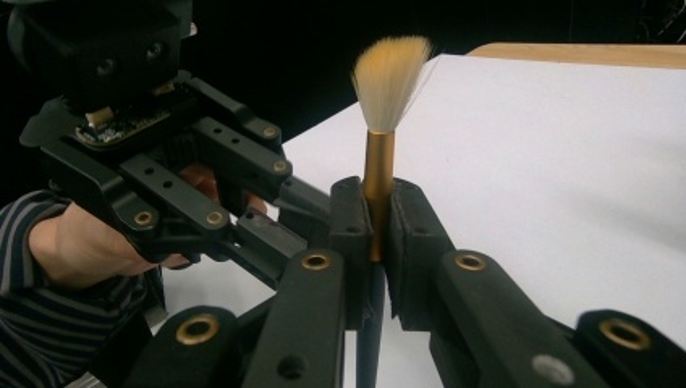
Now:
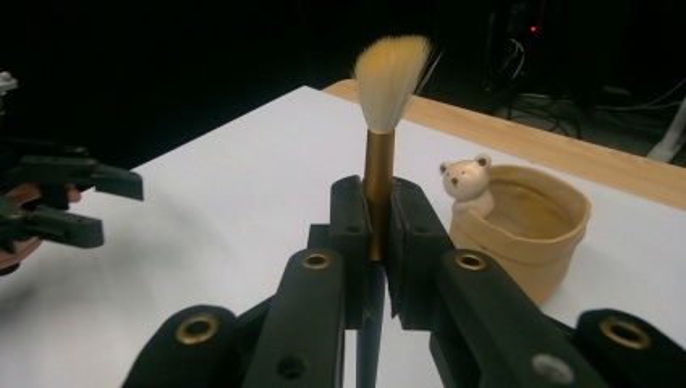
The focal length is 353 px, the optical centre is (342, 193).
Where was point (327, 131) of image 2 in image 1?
[482, 88]
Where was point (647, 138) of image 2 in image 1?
out of view
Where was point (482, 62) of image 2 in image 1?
[637, 24]
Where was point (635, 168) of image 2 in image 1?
out of view
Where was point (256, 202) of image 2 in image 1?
[417, 160]
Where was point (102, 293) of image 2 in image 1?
hidden
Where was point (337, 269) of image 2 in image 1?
on the gripper
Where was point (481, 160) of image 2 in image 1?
out of view
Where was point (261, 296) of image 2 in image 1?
hidden
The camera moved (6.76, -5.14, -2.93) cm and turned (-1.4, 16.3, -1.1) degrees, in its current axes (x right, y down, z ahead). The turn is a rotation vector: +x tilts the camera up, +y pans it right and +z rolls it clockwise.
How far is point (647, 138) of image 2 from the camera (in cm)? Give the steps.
Match in image 1: out of view, so can't triangulate
Estimated depth ≈ 141.4 cm
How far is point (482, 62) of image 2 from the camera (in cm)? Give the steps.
Match in image 1: (637, 24)
Lens distortion: small
Without the rotation = (637, 24) rotated by (1.4, -16.3, 1.1) degrees = (501, 46)
Disparity in x = 501 - 482 = 19 px
Pixels from centre = 501 - 342 = 159 px
Depth = (focal length · move right - pixels from centre · move ahead) / disparity = (353 · 6.76 - 159 · (-2.93)) / 19 = (2386.28 - (-465.87)) / 19 = 2852.15 / 19 = 150.1 cm
